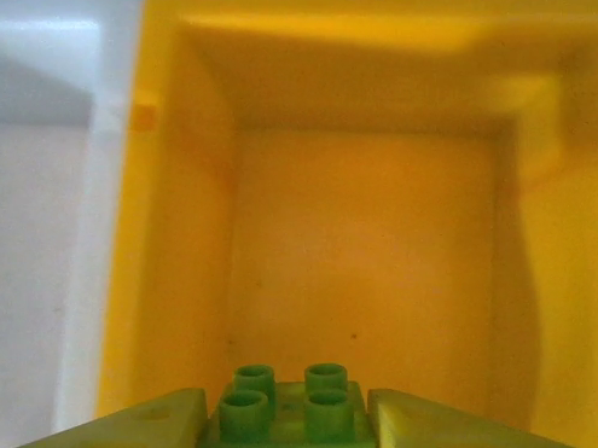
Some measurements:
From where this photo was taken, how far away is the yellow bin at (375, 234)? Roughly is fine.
181 millimetres
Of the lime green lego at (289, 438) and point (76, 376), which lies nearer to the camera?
the lime green lego at (289, 438)
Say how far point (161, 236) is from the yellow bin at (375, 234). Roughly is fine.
88 millimetres
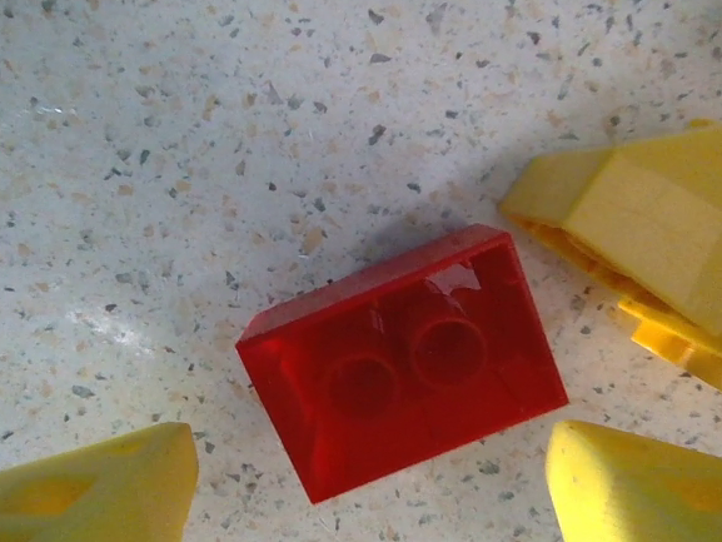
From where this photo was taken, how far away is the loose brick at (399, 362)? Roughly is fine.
91 millimetres
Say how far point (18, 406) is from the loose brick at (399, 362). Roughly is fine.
83 millimetres
